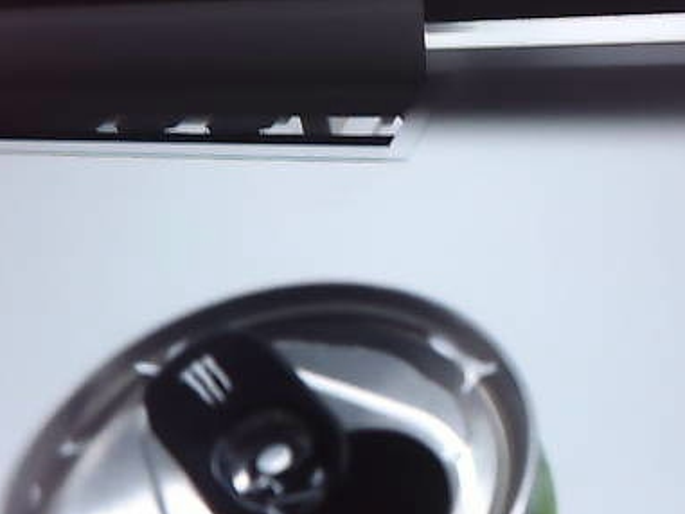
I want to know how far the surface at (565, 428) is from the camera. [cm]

Approx. 26.5 cm

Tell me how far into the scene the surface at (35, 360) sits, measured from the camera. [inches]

Approx. 13.6 in

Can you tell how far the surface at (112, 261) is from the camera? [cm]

Approx. 40.1 cm

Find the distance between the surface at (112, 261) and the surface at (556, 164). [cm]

Approx. 22.4 cm

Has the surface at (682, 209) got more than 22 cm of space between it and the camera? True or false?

True

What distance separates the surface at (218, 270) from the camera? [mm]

Approx. 379 mm

